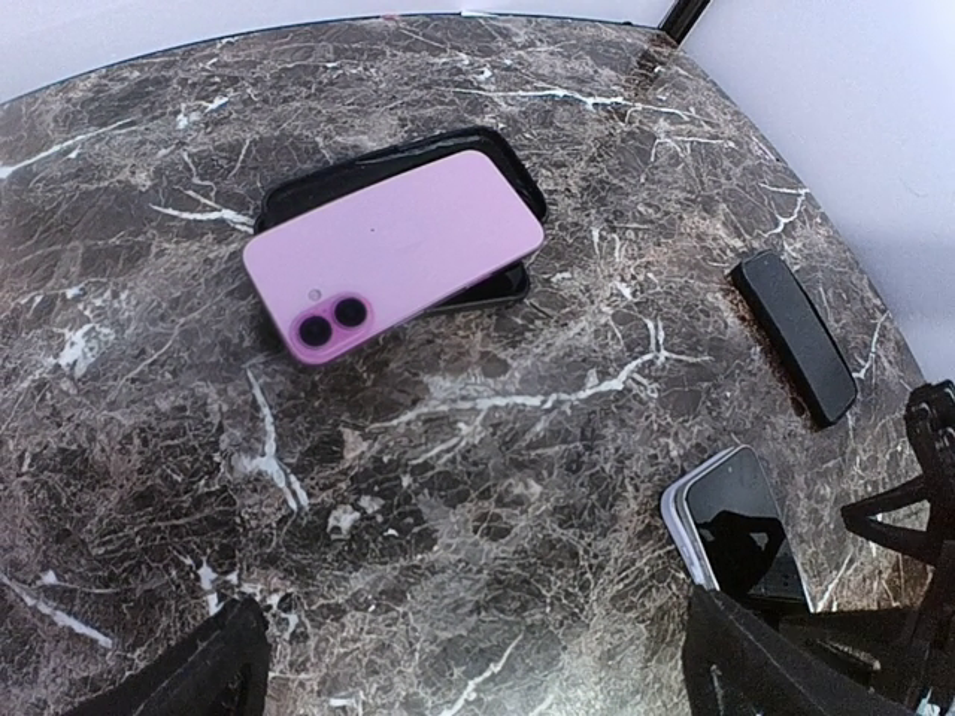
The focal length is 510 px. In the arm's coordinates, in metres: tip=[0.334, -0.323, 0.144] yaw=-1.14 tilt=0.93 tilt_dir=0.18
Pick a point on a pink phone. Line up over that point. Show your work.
Pink phone: at (343, 272)
Where the gripper would land: (385, 614)
Error right in the picture ~ -0.031 m
Error up in the picture ~ 0.145 m
Picture right, in the arm's axes = (cos(yaw), sin(yaw)) = (cos(-1.14), sin(-1.14)) = (0.418, -0.909)
Picture up, in the arm's axes = (-sin(yaw), cos(yaw)) = (0.909, 0.418)
Move = error right * picture right + error up * picture up = -0.031 * (0.418, -0.909) + 0.145 * (0.909, 0.418) = (0.119, 0.089) m
Goal = tip + move = (0.334, -0.323) + (0.119, 0.089) = (0.453, -0.234) m
Distance to move = sqrt(0.119**2 + 0.089**2) = 0.149 m
Lined up before the move (within 0.02 m)? 0.149 >= 0.02, so no
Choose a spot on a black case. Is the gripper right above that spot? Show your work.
Black case: at (791, 321)
Where the gripper would land: (385, 614)
Error right in the picture ~ 0.305 m
Error up in the picture ~ 0.190 m
Picture right, in the arm's axes = (cos(yaw), sin(yaw)) = (cos(-1.14), sin(-1.14)) = (0.418, -0.909)
Picture up, in the arm's axes = (-sin(yaw), cos(yaw)) = (0.909, 0.418)
Move = error right * picture right + error up * picture up = 0.305 * (0.418, -0.909) + 0.190 * (0.909, 0.418) = (0.300, -0.198) m
Goal = tip + move = (0.334, -0.323) + (0.300, -0.198) = (0.634, -0.521) m
Distance to move = sqrt(0.300**2 + (-0.198)**2) = 0.359 m
Lined up (within 0.02 m)? 0.359 >= 0.02, so no
